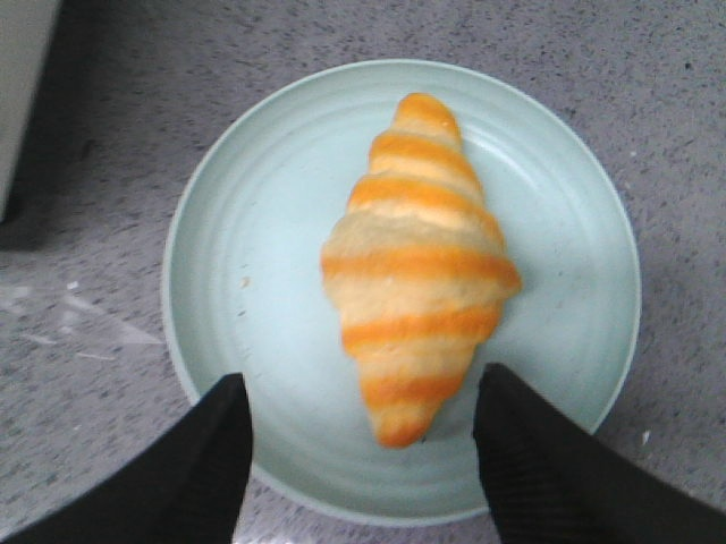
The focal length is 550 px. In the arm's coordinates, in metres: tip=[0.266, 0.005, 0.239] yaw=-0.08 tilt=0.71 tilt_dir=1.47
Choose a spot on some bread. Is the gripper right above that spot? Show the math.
Bread: pixel (420, 277)
Where the gripper would land: (366, 436)
Gap right in the picture ~ 0.023 m
Gap up in the picture ~ 0.056 m
Picture right, in the arm's axes = (cos(yaw), sin(yaw)) = (cos(-0.08), sin(-0.08)) = (0.997, -0.080)
Picture up, in the arm's axes = (-sin(yaw), cos(yaw)) = (0.080, 0.997)
Move = gap right * picture right + gap up * picture up = 0.023 * (0.997, -0.080) + 0.056 * (0.080, 0.997) = (0.027, 0.054) m
Target = tip + move = (0.266, 0.005) + (0.027, 0.054) = (0.293, 0.059) m
Distance to move = sqrt(0.027**2 + 0.054**2) = 0.060 m
Lined up (within 0.02 m)? 0.060 >= 0.02, so no
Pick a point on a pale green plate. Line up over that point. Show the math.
Pale green plate: pixel (247, 308)
Where the gripper would land: (366, 436)
Gap right in the picture ~ -0.053 m
Gap up in the picture ~ 0.058 m
Picture right, in the arm's axes = (cos(yaw), sin(yaw)) = (cos(-0.08), sin(-0.08)) = (0.997, -0.080)
Picture up, in the arm's axes = (-sin(yaw), cos(yaw)) = (0.080, 0.997)
Move = gap right * picture right + gap up * picture up = -0.053 * (0.997, -0.080) + 0.058 * (0.080, 0.997) = (-0.048, 0.062) m
Target = tip + move = (0.266, 0.005) + (-0.048, 0.062) = (0.218, 0.067) m
Distance to move = sqrt((-0.048)**2 + 0.062**2) = 0.078 m
Lined up before moving (within 0.02 m)? 0.078 >= 0.02, so no
